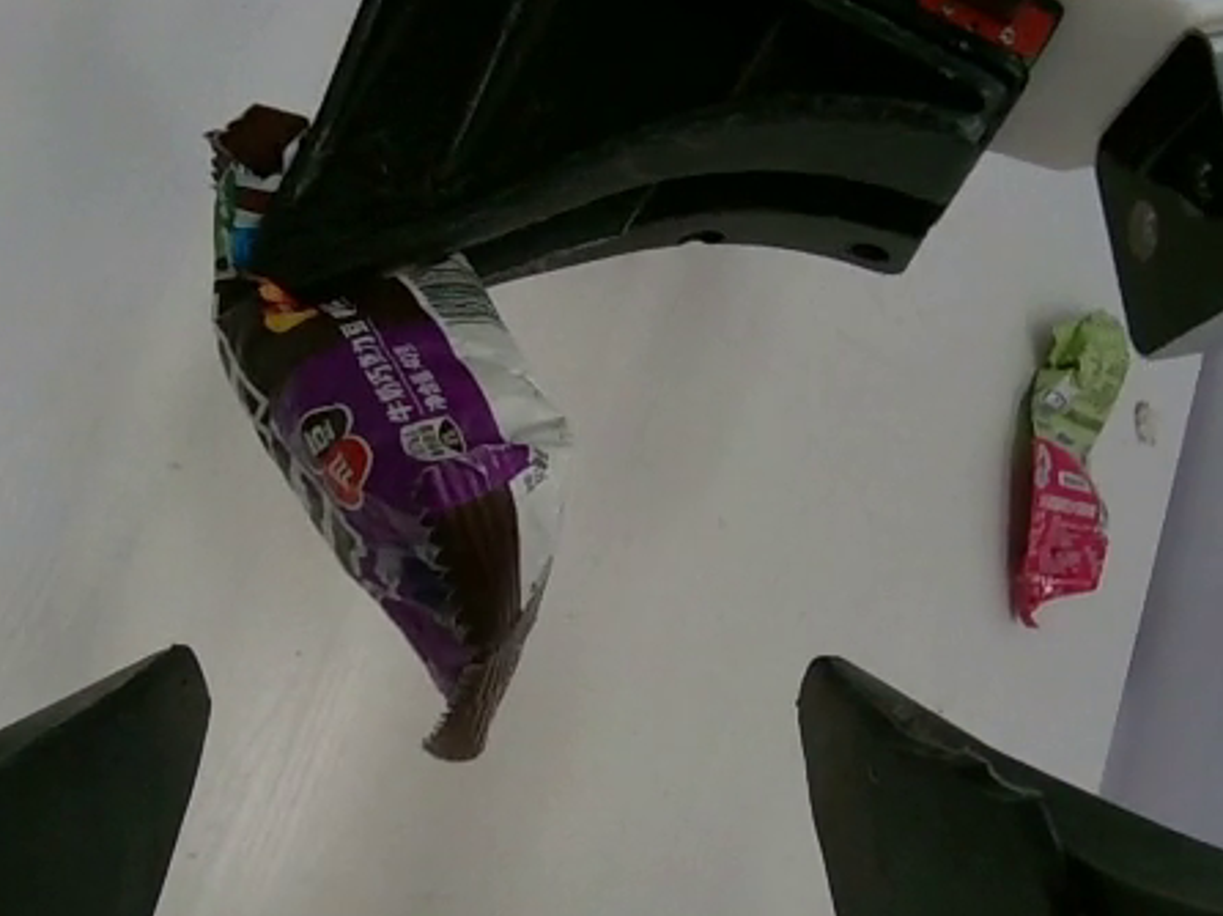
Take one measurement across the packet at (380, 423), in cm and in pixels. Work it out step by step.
Real size ≈ 4.1 cm
Edges: (286, 474), (518, 349)
Size in the image = √((518 − 286)² + (474 − 349)²) = 264 px
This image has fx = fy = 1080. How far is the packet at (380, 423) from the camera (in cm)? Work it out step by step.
Distance = focal length × real size / size in the image = 1080 × 4.1 / 264 = 16.8 cm
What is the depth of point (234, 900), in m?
0.340
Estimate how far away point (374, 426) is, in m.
0.156
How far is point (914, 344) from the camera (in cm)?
53.8
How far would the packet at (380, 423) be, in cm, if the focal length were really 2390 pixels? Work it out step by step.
Distance = focal length × real size / size in the image = 2390 × 4.1 / 264 = 37.1 cm
